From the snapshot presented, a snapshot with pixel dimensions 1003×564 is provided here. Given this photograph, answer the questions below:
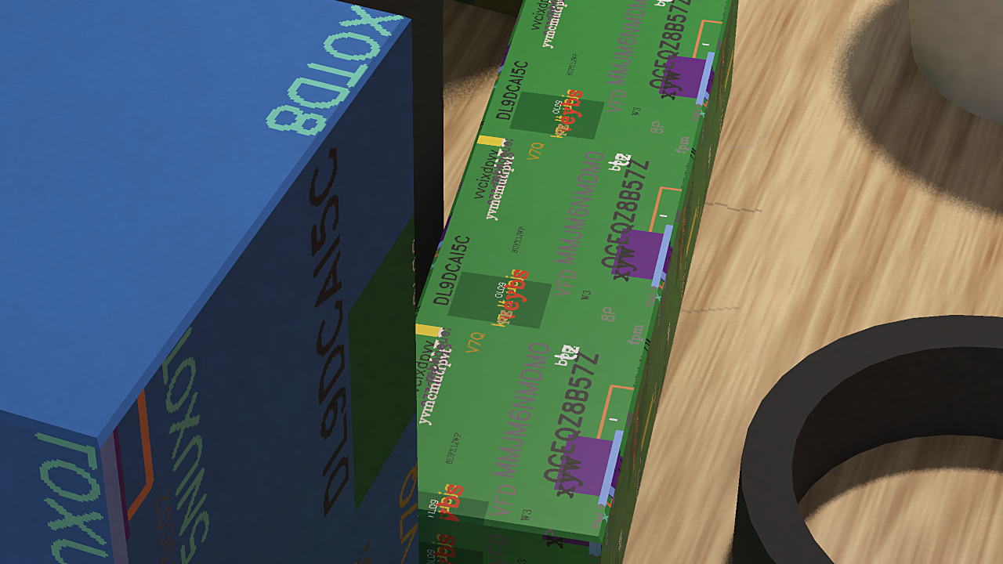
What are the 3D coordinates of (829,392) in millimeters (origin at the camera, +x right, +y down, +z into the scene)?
(63, 21, 499)

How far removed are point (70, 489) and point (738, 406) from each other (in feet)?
0.804

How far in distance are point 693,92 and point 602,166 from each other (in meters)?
0.032

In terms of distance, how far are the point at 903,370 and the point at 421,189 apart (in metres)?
0.104

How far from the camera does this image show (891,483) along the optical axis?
0.514 m

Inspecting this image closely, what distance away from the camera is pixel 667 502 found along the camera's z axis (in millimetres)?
509

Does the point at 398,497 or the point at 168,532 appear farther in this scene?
the point at 398,497

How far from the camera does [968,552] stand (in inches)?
19.68

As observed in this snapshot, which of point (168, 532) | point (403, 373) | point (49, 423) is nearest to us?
point (49, 423)

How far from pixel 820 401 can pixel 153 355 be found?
0.700 ft

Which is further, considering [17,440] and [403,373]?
[403,373]

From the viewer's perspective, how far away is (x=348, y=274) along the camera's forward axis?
1.202 feet

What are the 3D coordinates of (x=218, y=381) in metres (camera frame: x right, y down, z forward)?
(-0.036, 0.013, 0.329)

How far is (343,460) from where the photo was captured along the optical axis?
1.263ft

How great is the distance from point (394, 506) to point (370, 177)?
0.235ft

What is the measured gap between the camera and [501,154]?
530 mm

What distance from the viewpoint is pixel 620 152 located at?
531 mm

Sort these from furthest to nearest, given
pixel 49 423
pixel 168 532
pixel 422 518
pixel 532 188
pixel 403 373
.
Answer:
pixel 532 188 > pixel 422 518 > pixel 403 373 > pixel 168 532 > pixel 49 423

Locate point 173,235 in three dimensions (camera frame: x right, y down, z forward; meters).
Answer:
(-0.041, -0.006, 0.327)

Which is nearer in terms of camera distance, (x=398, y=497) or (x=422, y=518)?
(x=398, y=497)

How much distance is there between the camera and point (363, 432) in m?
0.391

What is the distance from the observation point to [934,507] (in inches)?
20.04

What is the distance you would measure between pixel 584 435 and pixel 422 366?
35mm
